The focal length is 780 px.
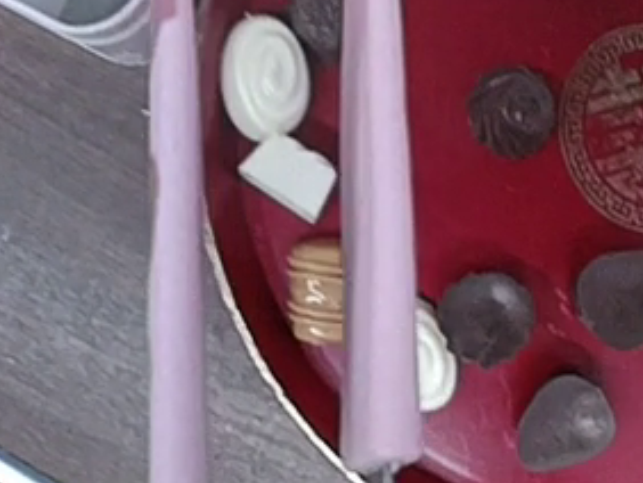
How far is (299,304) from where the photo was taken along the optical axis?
23.9 centimetres

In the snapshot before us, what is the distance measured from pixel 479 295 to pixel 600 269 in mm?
39

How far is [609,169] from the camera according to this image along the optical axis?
0.803 ft

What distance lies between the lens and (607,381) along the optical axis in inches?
9.95

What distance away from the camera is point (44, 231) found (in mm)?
256

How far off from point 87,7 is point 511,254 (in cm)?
16.2

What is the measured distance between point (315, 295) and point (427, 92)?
74 mm

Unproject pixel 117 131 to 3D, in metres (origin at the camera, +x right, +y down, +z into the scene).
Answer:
(-0.068, -0.037, 0.252)

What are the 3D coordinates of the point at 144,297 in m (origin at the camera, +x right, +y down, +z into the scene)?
(-0.060, 0.019, 0.257)

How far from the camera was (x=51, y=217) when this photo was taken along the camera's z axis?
0.838 feet

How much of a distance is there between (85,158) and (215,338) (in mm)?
75

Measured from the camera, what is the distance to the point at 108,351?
25.9 cm

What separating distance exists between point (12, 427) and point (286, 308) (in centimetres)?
11.2

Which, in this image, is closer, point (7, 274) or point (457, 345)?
point (457, 345)

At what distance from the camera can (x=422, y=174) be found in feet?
0.811

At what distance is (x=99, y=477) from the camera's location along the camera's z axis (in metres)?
0.263

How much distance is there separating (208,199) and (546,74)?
11.6cm

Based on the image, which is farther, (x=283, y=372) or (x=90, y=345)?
(x=90, y=345)

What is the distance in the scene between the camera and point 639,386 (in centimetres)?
25.3

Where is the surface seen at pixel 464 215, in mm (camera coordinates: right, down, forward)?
(46, -9, 248)
